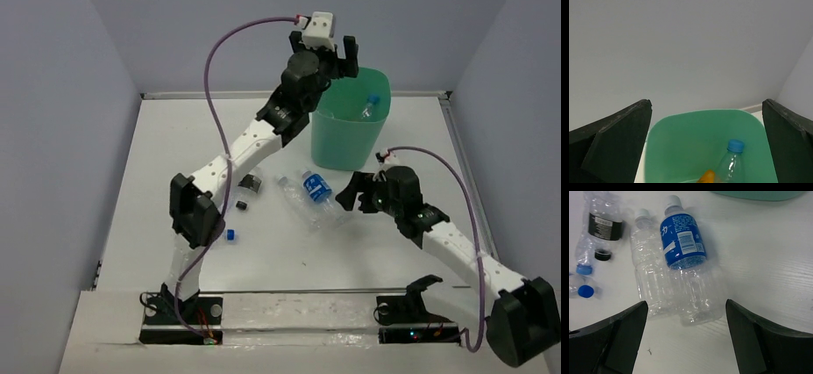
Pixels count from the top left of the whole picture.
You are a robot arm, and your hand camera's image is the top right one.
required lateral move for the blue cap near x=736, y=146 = right
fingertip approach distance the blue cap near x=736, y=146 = 0.07 m
